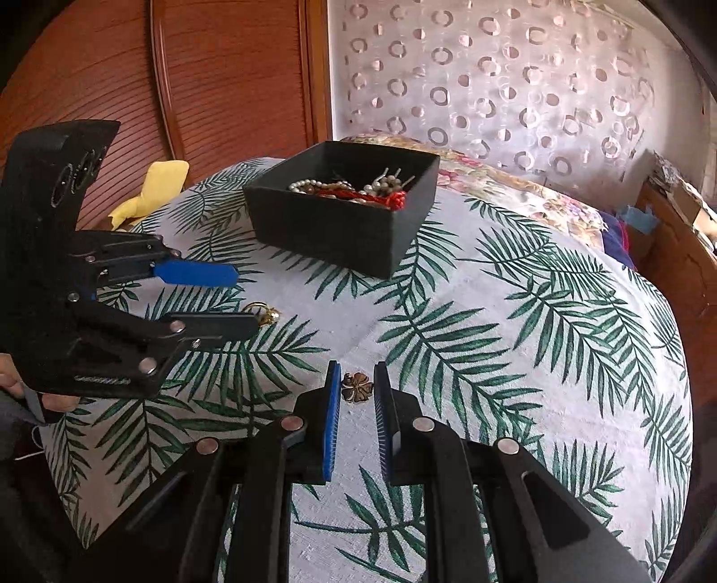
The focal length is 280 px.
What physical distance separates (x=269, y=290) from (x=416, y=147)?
51.36 inches

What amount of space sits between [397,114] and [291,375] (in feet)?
7.136

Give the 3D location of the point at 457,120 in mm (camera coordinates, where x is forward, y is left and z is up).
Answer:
(1538, -704, 1279)

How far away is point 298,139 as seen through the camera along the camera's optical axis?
3.729 ft

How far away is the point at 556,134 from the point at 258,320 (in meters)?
2.059

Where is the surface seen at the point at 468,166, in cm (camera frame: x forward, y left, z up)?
(110.0, -51.9, 63.5)

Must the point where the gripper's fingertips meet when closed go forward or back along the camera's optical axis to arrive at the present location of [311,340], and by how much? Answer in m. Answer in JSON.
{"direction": "forward", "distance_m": 0.033}

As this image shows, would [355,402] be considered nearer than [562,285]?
Yes

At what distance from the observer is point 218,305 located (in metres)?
0.184

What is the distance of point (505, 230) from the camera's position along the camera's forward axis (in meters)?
0.238

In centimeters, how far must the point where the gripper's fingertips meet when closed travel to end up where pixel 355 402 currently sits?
1.5

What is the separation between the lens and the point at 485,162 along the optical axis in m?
1.654

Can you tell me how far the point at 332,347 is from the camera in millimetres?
159

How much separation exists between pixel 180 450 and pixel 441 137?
2161 millimetres

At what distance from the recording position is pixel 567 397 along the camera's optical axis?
0.407 feet

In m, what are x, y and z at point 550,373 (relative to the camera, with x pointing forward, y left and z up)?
(0.136, -0.119, -0.044)

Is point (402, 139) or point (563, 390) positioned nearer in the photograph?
point (563, 390)

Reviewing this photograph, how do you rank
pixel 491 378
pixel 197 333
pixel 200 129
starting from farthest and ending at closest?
pixel 200 129 > pixel 491 378 > pixel 197 333

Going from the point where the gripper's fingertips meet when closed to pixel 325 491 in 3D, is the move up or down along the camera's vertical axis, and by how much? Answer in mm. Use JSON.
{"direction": "down", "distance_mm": 50}

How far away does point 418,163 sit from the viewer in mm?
229

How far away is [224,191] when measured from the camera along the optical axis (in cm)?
32.7

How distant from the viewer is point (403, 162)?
0.236 m

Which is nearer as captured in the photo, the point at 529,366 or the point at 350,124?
the point at 529,366

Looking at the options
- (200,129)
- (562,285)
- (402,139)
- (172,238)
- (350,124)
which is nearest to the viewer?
(562,285)

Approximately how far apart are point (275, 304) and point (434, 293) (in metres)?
0.109

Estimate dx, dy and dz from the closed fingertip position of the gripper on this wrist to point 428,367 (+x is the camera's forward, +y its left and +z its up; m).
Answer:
(0.017, -0.038, 0.001)

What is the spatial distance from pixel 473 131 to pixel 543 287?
6.288 ft
